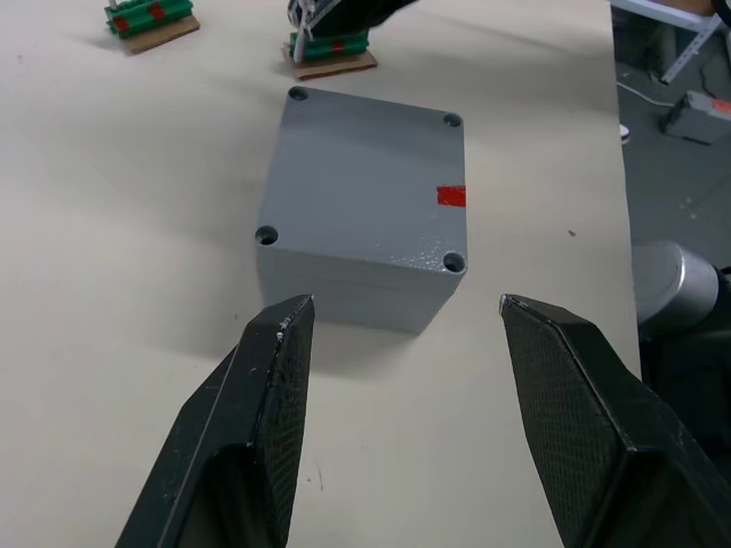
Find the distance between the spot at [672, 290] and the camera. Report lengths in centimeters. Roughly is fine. 35 cm
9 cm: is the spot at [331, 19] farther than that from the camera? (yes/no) Yes
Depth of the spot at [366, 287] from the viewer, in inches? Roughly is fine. 6 in
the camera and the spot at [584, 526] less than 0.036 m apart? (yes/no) No
